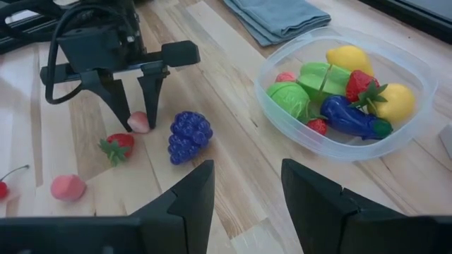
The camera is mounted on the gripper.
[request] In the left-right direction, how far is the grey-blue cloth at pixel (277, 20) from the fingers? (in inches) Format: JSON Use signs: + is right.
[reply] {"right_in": 3.1}
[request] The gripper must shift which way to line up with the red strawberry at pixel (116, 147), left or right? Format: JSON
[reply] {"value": "left"}
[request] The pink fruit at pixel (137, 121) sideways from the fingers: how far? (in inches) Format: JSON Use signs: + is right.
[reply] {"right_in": -5.0}
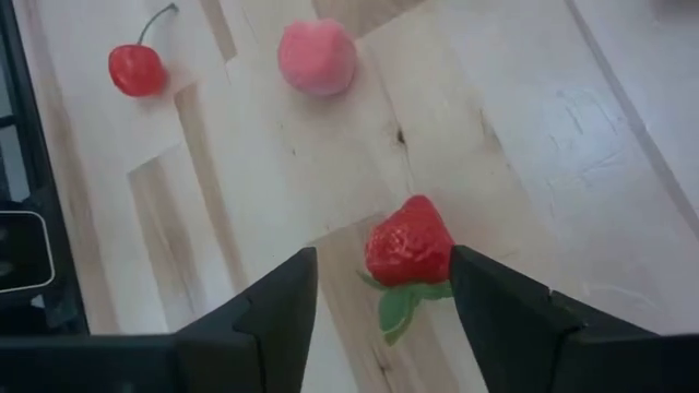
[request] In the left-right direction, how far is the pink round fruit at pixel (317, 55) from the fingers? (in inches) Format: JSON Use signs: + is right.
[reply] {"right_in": -0.9}
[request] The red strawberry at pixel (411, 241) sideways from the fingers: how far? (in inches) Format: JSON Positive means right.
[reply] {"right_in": 0.3}
